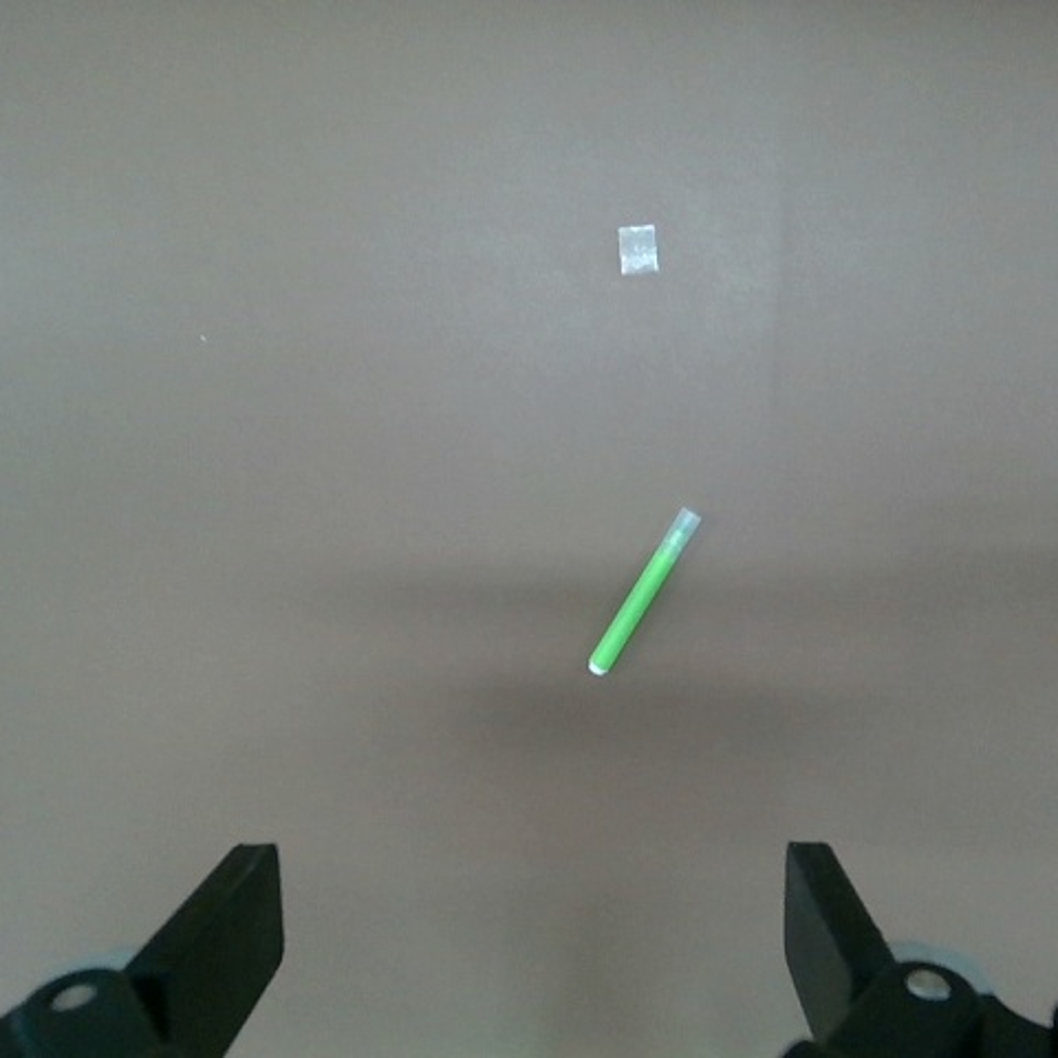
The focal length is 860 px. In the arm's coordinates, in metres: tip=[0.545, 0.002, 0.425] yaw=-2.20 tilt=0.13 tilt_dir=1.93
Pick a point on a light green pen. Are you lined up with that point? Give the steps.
Light green pen: pixel (613, 640)
Where the gripper would land: (618, 507)
Gap right in the image ~ -0.004 m
Gap up in the image ~ -0.091 m
Image right, in the arm's axes = (cos(yaw), sin(yaw)) = (cos(-2.20), sin(-2.20)) = (-0.589, -0.808)
Image up, in the arm's axes = (-sin(yaw), cos(yaw)) = (0.808, -0.589)
Move = gap right * image right + gap up * image up = -0.004 * (-0.589, -0.808) + (-0.091) * (0.808, -0.589) = (-0.071, 0.057) m
New position = tip + move = (0.545, 0.002) + (-0.071, 0.057) = (0.474, 0.059) m
Distance to move = sqrt((-0.071)**2 + 0.057**2) = 0.091 m
Lined up (within 0.02 m)? 0.091 >= 0.02, so no
